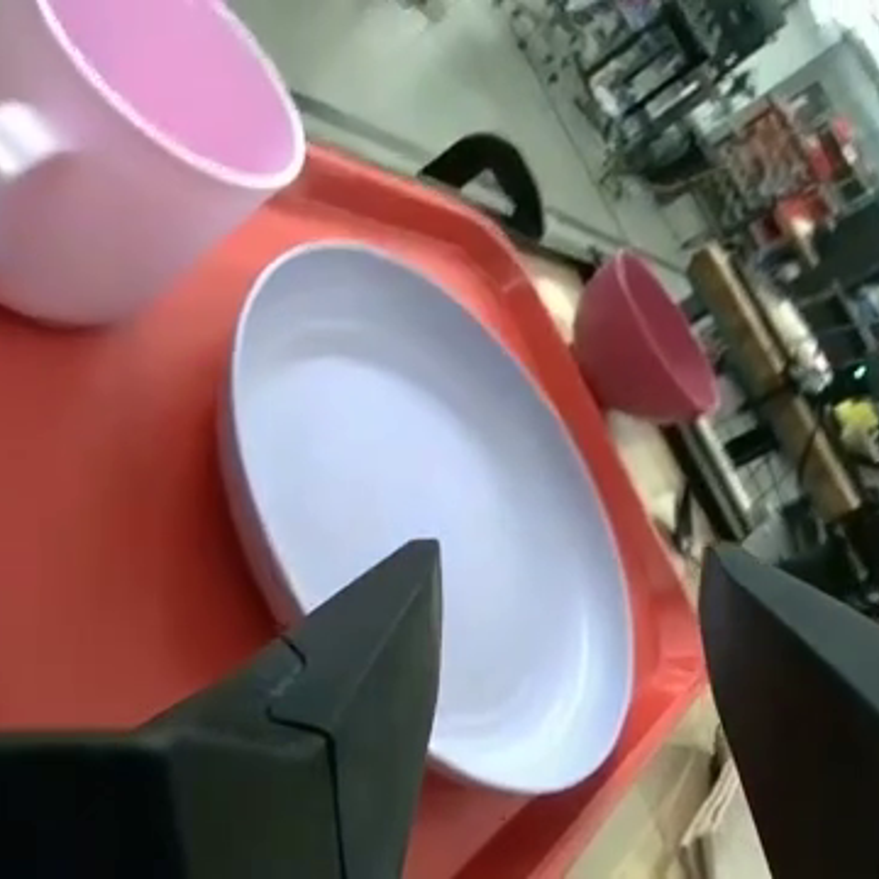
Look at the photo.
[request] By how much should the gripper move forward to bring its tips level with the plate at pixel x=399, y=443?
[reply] 266 millimeters
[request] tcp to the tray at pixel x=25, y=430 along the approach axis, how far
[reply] 124 millimeters
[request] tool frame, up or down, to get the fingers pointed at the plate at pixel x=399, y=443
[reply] Down
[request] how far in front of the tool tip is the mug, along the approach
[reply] 114 millimeters
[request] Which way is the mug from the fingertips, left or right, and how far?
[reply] Left: 113 millimeters
